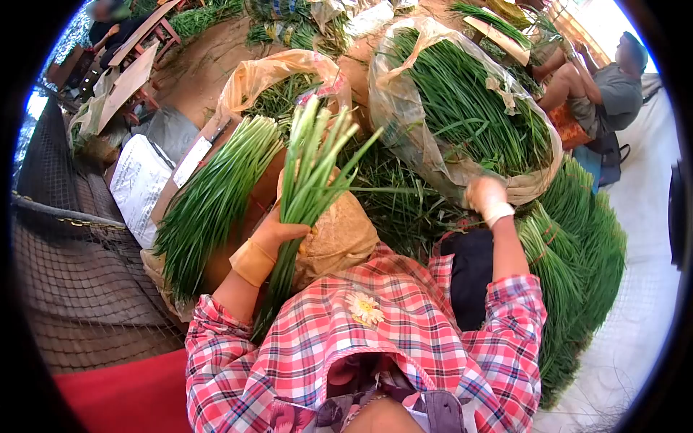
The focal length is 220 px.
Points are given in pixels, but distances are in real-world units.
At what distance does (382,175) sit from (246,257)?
58.3 centimetres

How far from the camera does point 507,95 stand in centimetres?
39.6

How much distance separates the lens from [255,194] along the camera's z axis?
0.517m

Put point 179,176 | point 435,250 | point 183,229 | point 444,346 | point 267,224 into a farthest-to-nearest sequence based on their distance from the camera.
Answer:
point 435,250 → point 179,176 → point 183,229 → point 267,224 → point 444,346

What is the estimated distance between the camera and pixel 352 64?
0.880 metres

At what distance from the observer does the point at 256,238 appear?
1.033 ft

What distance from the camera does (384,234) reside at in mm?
723

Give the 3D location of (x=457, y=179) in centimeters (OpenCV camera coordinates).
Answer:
(28.6, -9.6, 53.0)

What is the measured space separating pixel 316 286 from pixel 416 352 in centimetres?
18.0

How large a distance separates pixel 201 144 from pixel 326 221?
47.6 cm

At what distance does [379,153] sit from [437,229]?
349mm

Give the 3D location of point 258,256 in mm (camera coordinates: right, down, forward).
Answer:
(-138, 62, 313)

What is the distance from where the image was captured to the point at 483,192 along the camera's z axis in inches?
14.01

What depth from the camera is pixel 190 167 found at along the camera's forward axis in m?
0.528

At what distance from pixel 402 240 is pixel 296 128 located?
1.743ft

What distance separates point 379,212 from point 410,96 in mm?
388

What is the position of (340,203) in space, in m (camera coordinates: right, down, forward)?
(-0.017, -0.024, 0.446)

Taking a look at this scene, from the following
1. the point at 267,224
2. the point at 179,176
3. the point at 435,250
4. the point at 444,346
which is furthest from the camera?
the point at 435,250

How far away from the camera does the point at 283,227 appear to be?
12.64 inches

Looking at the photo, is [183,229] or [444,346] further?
[183,229]

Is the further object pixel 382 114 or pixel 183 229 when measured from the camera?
pixel 382 114

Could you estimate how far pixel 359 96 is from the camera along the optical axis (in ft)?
2.735

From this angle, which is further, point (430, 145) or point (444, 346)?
point (430, 145)
